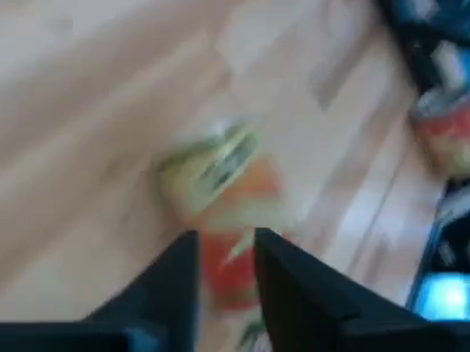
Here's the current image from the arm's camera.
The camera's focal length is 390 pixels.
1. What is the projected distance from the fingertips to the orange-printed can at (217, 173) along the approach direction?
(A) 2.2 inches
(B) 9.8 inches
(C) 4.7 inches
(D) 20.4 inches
(C) 4.7 inches
